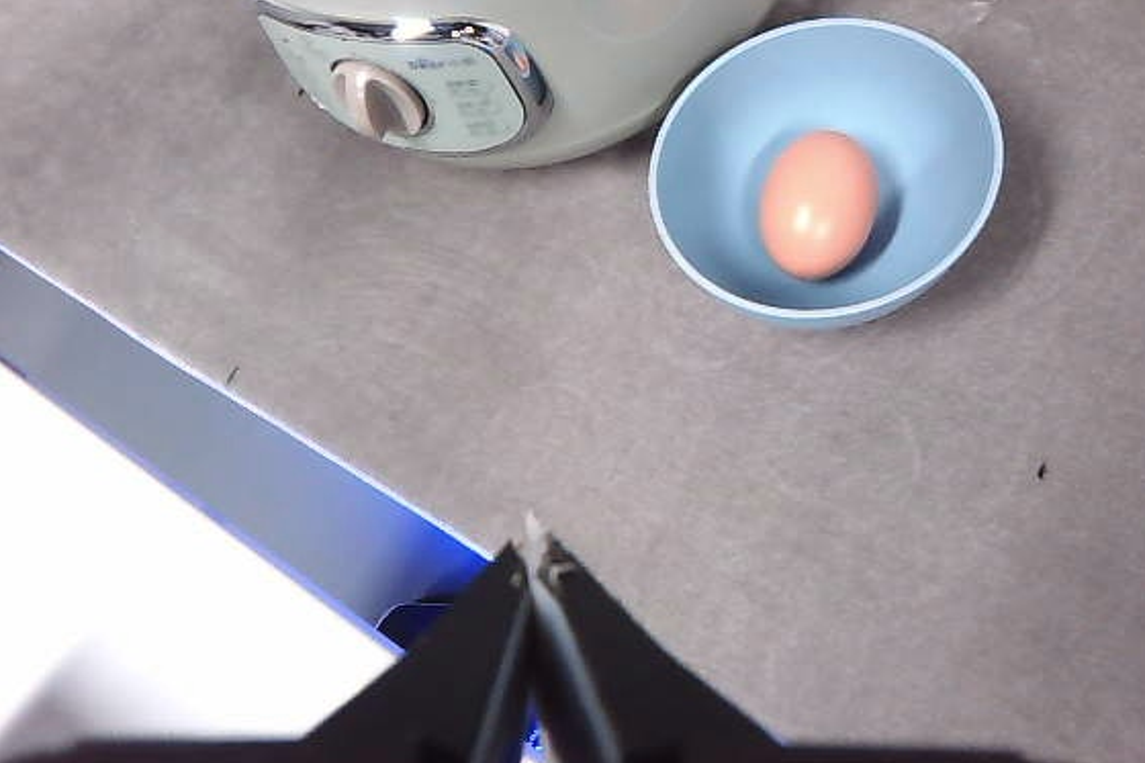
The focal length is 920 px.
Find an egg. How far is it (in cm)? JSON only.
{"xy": [820, 187], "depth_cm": 34.5}
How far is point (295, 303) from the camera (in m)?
0.448
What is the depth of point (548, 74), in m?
0.345
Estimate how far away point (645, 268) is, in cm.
39.9
